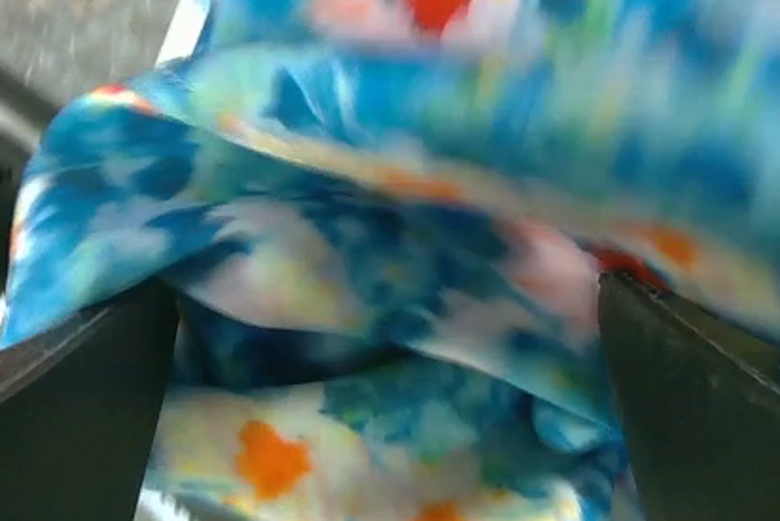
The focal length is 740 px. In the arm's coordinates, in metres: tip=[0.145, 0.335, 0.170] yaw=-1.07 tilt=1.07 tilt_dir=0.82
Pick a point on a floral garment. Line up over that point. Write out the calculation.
Floral garment: at (565, 0)
Spot straight below the gripper: (386, 287)
Error right in the image ≈ 0.047 m
Error up in the image ≈ 0.040 m
Image right, in the arm's axes = (cos(yaw), sin(yaw)) = (cos(-1.07), sin(-1.07)) = (0.480, -0.877)
Image up, in the arm's axes = (-sin(yaw), cos(yaw)) = (0.877, 0.480)
Move = error right * image right + error up * image up = 0.047 * (0.480, -0.877) + 0.040 * (0.877, 0.480) = (0.058, -0.022) m
New position = tip + move = (0.145, 0.335) + (0.058, -0.022) = (0.203, 0.313) m
Length of the move = sqrt(0.058^2 + (-0.022)^2) = 0.062 m
Lined up before the move (within 0.02 m)? 0.062 >= 0.02, so no
